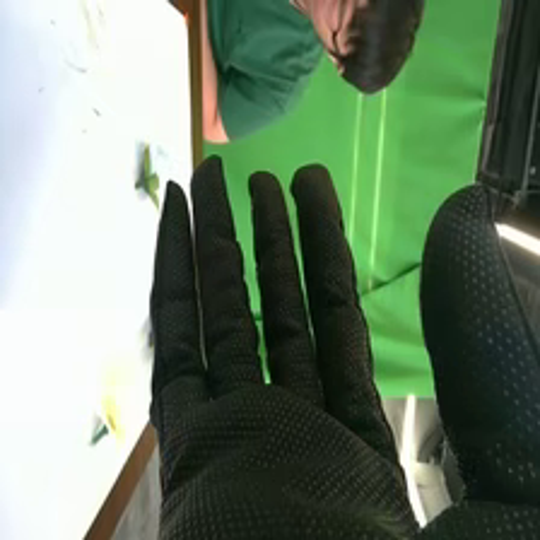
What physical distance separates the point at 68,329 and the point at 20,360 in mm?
39

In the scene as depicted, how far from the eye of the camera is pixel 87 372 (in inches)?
9.66

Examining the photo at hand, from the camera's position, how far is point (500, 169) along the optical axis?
222.0cm

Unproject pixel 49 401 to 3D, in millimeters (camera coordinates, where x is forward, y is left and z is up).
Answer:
(208, 172, -58)

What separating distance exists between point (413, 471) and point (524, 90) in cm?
243.3

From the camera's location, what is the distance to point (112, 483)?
28.1 cm

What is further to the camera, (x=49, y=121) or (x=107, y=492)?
(x=107, y=492)

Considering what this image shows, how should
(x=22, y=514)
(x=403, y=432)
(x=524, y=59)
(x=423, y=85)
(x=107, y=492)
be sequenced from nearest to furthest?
(x=22, y=514) < (x=107, y=492) < (x=423, y=85) < (x=524, y=59) < (x=403, y=432)

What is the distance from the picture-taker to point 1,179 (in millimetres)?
171

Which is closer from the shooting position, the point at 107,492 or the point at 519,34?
the point at 107,492

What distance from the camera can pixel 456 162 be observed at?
4.077 feet

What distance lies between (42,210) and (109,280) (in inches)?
3.07

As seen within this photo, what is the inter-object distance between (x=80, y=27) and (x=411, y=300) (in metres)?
1.438

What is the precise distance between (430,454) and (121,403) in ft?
12.414

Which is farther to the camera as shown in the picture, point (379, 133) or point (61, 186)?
point (379, 133)

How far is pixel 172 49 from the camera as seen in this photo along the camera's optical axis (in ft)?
1.218

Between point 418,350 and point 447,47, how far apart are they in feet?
2.658

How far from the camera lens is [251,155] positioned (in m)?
1.349

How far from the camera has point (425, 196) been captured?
1.284m

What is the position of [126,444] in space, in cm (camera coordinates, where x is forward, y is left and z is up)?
(30.4, 16.4, -11.2)

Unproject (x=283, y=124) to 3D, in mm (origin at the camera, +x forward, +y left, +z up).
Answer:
(1300, -51, 387)

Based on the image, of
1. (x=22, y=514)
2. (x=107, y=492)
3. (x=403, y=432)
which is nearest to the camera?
(x=22, y=514)

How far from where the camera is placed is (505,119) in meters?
2.176
